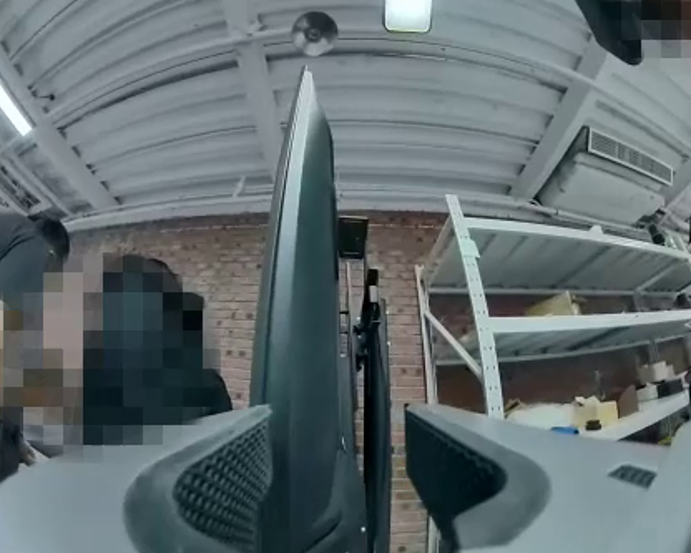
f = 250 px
Operator: Distance of the spot at pixel (437, 110) relative to the spot at pixel (527, 107)? Measure in meters.
Robot: Around 0.65 metres
Operator: What depth does the camera see the spot at pixel (527, 107) at? Measure in meters.
Robot: Around 1.32 metres
Operator: How long would a straight line from the spot at pixel (352, 205) to the spot at pixel (494, 115) be? Measure in meters.
Robot: Around 1.19 metres
